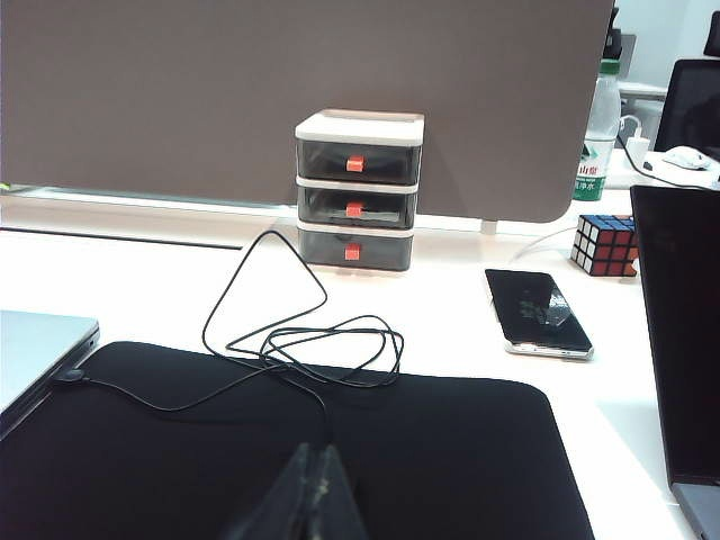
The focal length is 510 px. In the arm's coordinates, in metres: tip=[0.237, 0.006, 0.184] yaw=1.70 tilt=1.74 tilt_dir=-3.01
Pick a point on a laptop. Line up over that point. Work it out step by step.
Laptop: at (676, 219)
Spot straight below the gripper: below the picture
Error right in the picture ≈ 0.209 m
Error up in the picture ≈ 0.253 m
Picture right, in the arm's axes = (cos(yaw), sin(yaw)) = (cos(1.70), sin(1.70)) = (-0.129, 0.992)
Picture up, in the arm's axes = (-sin(yaw), cos(yaw)) = (-0.992, -0.129)
Move = error right × picture right + error up × picture up = 0.209 × (-0.129, 0.992) + 0.253 × (-0.992, -0.129) = (-0.278, 0.175) m
New position = tip + move = (0.237, 0.006) + (-0.278, 0.175) = (-0.041, 0.181) m
Length of the move = √((-0.278)² + 0.175²) = 0.328 m
Already lined up (within 0.02 m)? 0.328 ≥ 0.02, so no
